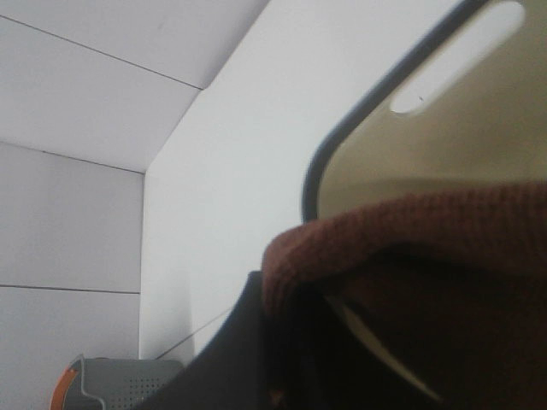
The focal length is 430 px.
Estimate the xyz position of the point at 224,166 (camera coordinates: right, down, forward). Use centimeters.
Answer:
(-10.1, -4.8, 87.4)

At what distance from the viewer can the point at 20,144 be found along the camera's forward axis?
1188 millimetres

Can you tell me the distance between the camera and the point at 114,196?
127.5 cm

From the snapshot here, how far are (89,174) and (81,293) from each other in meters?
0.370

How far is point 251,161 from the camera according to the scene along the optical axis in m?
0.783

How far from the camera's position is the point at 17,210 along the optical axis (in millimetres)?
1106

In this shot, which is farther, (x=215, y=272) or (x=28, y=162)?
(x=28, y=162)

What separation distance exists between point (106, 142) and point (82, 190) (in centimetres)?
15.7

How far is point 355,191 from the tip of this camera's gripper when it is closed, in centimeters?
19.0

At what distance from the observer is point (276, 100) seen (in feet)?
2.471

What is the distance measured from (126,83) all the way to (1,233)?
0.478 m

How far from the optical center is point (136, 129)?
1.176m

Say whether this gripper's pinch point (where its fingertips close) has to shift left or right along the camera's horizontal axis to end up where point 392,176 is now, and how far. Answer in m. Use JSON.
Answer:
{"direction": "right", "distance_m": 0.084}

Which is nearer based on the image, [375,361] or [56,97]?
[375,361]

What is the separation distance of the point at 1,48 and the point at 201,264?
2.031 feet

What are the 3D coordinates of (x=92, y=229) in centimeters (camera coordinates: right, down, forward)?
(-49.8, 10.7, 118.3)

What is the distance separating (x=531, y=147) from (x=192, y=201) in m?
0.768

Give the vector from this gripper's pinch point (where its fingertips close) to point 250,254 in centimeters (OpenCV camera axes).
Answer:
(-3.9, 7.7, 60.7)

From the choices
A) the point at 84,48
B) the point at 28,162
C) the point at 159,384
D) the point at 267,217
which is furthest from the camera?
the point at 28,162

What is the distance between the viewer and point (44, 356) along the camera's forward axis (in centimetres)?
95.6

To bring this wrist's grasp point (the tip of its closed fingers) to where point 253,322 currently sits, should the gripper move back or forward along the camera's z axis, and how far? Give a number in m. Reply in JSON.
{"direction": "back", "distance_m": 0.033}

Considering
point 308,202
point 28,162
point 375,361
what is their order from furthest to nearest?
point 28,162 → point 308,202 → point 375,361

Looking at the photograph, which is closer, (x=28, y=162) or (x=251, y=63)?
(x=251, y=63)

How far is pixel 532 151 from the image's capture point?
29.7 cm

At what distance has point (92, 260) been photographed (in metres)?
1.136

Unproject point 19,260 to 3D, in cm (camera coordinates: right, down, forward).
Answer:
(-61.4, 16.9, 104.3)
